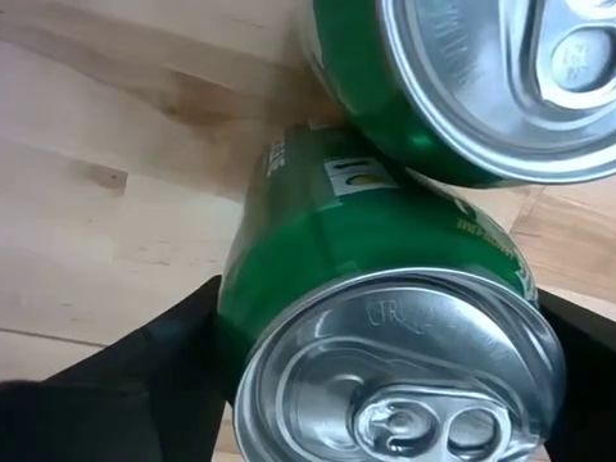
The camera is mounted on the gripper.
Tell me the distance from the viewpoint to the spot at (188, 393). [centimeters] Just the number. 7.3
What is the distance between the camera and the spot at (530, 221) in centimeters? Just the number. 19.4
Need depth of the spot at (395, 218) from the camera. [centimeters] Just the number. 7.1
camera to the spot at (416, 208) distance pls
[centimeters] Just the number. 7.4
